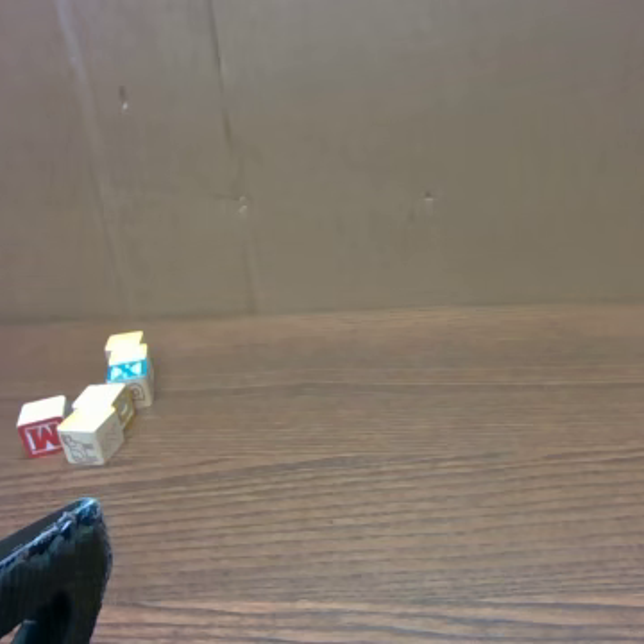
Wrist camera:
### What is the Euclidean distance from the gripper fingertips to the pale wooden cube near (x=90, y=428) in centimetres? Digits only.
37.5

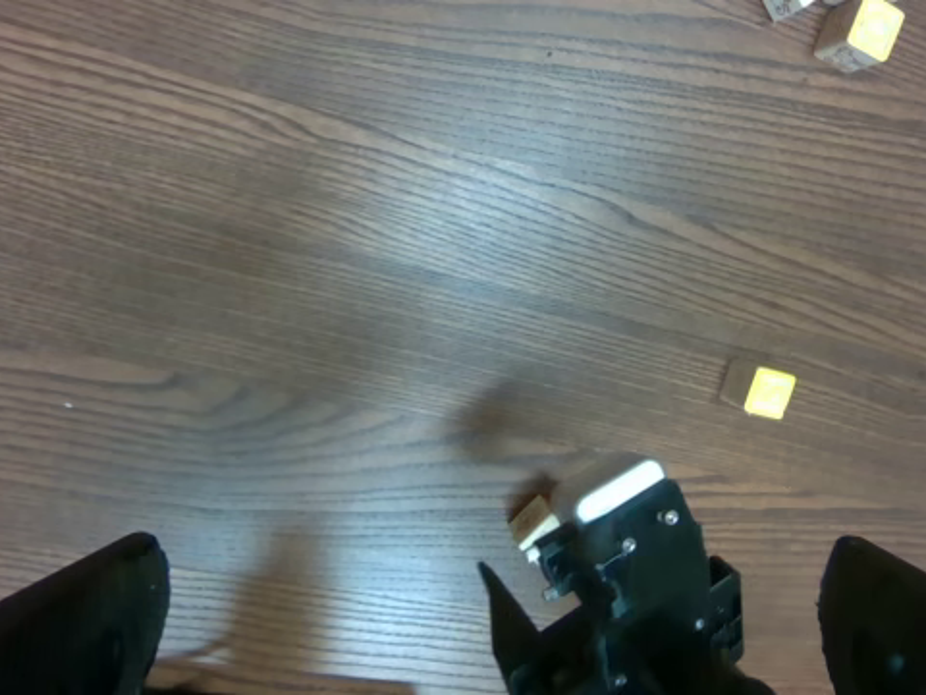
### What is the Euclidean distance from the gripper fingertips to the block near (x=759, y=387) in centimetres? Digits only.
34.8

